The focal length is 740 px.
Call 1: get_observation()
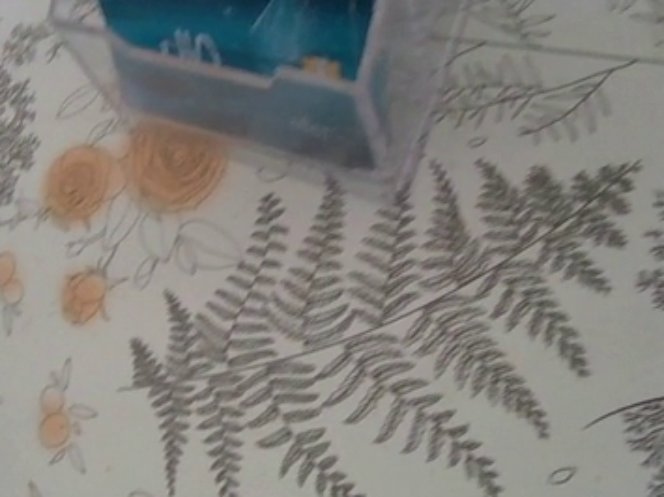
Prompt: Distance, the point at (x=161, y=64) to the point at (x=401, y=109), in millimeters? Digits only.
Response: 65

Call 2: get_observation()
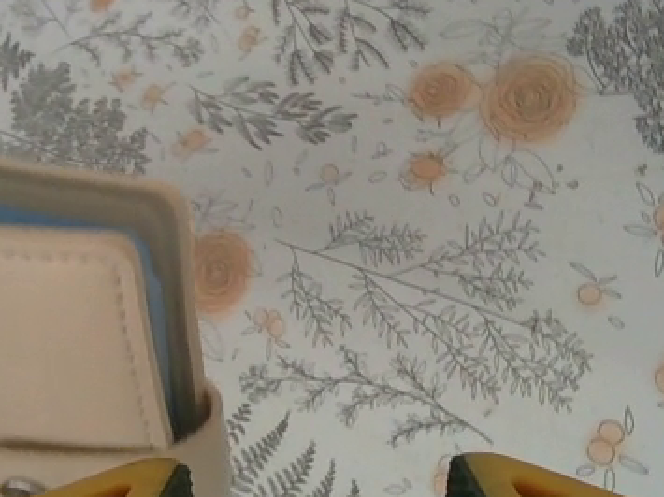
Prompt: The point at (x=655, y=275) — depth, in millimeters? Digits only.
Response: 280

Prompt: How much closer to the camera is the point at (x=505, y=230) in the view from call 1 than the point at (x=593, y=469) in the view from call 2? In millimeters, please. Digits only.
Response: 79

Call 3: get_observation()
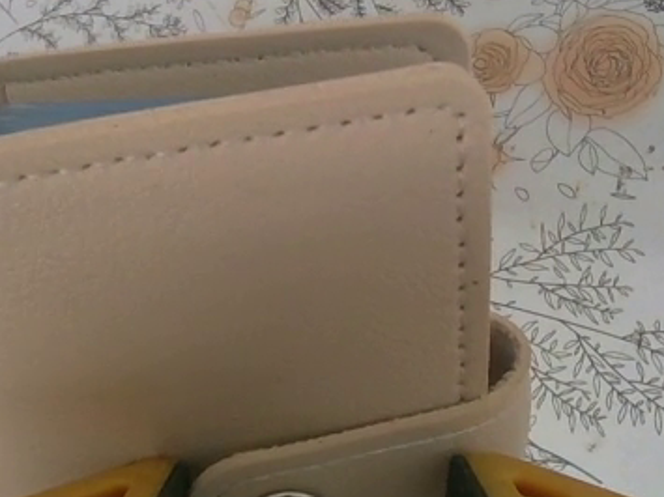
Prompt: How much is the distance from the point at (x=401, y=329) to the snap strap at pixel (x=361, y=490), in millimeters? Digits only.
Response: 23

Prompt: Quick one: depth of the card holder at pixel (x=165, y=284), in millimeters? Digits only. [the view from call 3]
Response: 74

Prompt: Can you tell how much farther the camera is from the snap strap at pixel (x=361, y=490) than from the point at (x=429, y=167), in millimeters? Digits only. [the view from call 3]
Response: 21

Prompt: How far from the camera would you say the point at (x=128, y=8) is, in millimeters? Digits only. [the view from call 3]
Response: 366

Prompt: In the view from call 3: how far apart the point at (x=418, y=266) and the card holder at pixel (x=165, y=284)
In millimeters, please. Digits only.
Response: 26

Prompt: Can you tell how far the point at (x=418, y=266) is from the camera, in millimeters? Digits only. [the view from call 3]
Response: 75

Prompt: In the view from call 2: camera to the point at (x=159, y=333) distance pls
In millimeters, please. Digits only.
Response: 120

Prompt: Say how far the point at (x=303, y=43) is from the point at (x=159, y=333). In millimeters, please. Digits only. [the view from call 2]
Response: 289

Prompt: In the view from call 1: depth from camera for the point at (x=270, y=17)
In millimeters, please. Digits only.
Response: 184

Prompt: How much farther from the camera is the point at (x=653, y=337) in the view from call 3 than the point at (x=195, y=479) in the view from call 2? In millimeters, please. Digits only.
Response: 114

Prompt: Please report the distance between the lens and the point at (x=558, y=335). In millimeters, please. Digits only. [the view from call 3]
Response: 260

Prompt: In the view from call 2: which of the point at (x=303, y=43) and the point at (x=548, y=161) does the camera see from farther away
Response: point at (x=303, y=43)

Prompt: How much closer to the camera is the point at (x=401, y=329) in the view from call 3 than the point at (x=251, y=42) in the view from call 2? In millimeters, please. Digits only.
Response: 319

